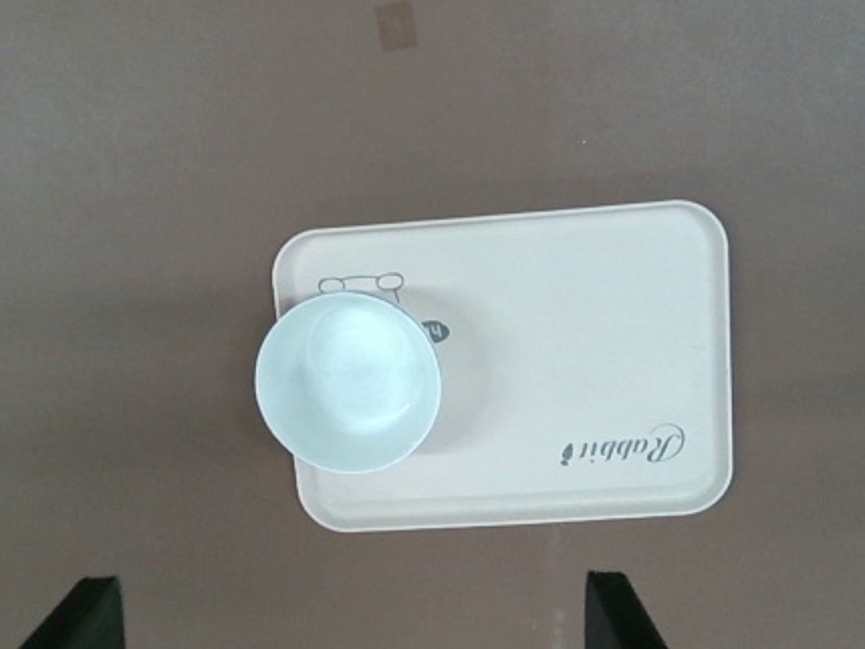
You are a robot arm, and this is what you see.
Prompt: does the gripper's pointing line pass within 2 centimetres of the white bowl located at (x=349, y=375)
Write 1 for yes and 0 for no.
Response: 0

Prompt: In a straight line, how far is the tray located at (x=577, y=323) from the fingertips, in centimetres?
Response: around 40 centimetres

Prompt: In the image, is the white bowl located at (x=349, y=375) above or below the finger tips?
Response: above

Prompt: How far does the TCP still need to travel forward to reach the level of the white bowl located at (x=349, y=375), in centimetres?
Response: around 38 centimetres

